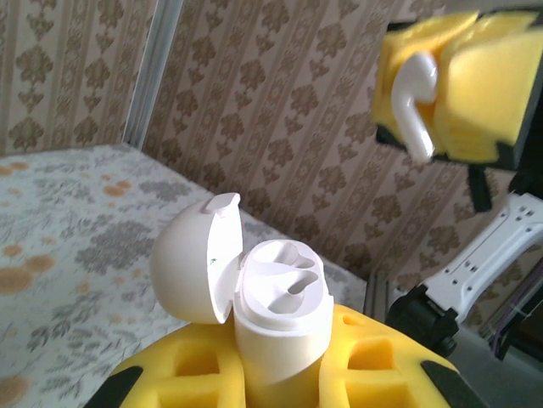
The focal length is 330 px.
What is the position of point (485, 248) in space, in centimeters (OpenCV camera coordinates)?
(28.3, 5.9, 43.8)

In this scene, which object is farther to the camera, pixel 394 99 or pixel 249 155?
pixel 249 155

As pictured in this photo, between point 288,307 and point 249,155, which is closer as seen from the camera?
point 288,307

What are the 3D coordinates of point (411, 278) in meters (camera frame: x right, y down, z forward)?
(0.325, 0.174, 0.777)

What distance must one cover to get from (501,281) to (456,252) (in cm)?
11.3

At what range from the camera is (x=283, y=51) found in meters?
0.746

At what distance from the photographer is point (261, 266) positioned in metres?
0.077

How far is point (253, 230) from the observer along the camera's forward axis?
741mm

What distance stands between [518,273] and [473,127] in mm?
775

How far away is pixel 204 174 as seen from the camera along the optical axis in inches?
35.09

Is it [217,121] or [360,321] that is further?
[217,121]

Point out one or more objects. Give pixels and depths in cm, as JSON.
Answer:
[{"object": "charging case", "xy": [280, 339], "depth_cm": 6.0}, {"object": "earbud", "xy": [414, 98], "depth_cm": 10.2}]

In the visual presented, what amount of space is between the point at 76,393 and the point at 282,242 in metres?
0.340

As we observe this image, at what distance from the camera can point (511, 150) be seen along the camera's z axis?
0.372ft

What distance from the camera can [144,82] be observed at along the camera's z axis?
85.2cm

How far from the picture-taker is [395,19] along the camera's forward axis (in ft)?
2.173

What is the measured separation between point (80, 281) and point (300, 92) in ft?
1.897

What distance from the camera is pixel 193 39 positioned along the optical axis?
808mm
